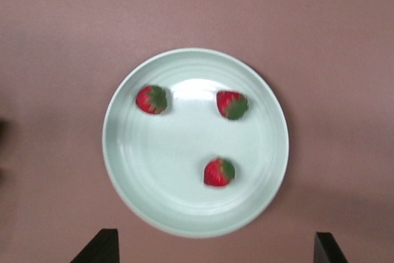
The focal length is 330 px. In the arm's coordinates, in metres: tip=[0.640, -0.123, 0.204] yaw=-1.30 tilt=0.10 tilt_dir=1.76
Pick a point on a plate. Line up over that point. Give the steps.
Plate: at (195, 142)
Going straight down, the gripper lands at: (247, 167)
Offset right in the picture ≈ -0.057 m
Offset up in the picture ≈ 0.027 m
Picture right, in the arm's axes = (cos(yaw), sin(yaw)) = (cos(-1.30), sin(-1.30)) = (0.267, -0.964)
Picture up, in the arm's axes = (-sin(yaw), cos(yaw)) = (0.964, 0.267)
Move = offset right × picture right + offset up × picture up = -0.057 × (0.267, -0.964) + 0.027 × (0.964, 0.267) = (0.011, 0.062) m
Target = tip + move = (0.640, -0.123) + (0.011, 0.062) = (0.651, -0.061) m
Distance to move = √(0.011² + 0.062²) = 0.063 m
Lined up to begin with (within 0.02 m)? 0.063 ≥ 0.02, so no
